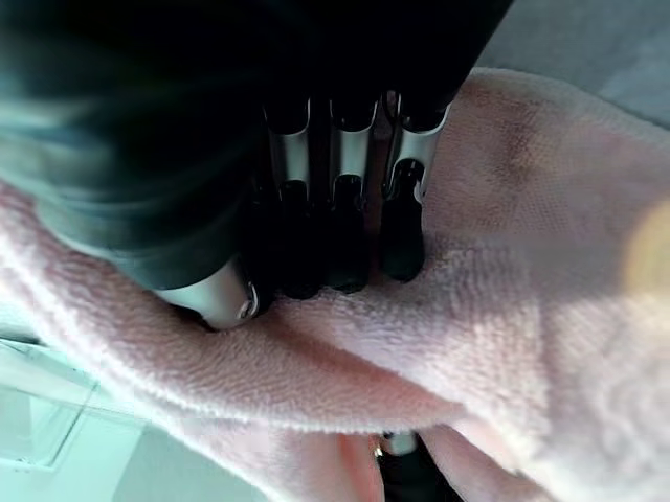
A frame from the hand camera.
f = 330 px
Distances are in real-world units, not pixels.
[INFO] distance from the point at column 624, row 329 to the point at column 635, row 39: 9.8 centimeters.
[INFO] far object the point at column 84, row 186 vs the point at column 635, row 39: The point at column 635, row 39.
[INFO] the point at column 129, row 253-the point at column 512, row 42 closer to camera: The point at column 129, row 253.
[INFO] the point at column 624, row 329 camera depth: 11.7 centimeters.
